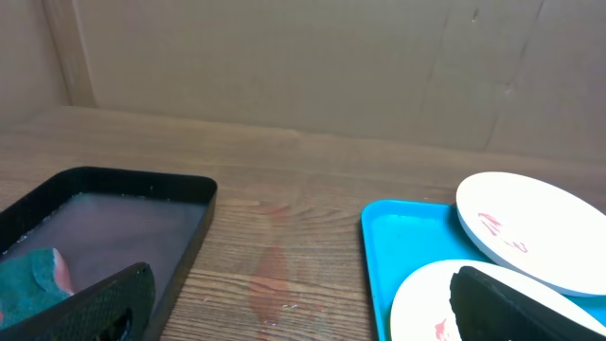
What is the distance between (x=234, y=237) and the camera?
346mm

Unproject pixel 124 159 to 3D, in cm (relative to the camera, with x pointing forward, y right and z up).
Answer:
(47.4, -27.7, 1.9)

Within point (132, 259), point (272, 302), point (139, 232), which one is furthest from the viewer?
point (139, 232)

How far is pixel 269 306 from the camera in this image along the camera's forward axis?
27.4 centimetres

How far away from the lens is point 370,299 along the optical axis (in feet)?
0.946

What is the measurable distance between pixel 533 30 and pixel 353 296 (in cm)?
52.6

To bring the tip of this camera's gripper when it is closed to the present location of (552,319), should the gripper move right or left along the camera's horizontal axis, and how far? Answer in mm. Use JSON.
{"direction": "right", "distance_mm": 52}

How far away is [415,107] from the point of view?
22.91 inches

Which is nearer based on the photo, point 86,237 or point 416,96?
point 86,237

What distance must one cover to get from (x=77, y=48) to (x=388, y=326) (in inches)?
28.33

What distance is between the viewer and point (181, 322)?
0.837 ft

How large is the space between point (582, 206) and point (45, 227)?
2.083 ft

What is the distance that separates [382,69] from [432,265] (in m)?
0.377

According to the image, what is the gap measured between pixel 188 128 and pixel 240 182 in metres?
0.221

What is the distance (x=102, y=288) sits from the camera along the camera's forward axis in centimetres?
7.3

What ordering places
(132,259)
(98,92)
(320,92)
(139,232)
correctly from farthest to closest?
(98,92) → (320,92) → (139,232) → (132,259)

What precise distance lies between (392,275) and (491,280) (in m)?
0.250

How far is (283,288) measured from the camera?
0.959 feet

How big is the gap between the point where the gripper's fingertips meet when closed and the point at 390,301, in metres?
0.225

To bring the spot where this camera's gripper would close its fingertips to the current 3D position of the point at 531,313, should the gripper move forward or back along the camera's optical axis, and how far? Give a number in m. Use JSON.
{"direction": "back", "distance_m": 0.030}

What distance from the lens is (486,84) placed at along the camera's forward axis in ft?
1.801

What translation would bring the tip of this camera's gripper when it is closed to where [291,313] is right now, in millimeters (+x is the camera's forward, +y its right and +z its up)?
(175, -10, -91)

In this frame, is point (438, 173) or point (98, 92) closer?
point (438, 173)

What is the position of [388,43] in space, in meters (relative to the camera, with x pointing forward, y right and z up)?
(0.534, 0.148, 0.224)

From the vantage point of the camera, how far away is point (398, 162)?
53.4cm

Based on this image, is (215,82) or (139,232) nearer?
(139,232)

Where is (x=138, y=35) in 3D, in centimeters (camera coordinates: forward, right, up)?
(57.2, -30.9, 25.5)
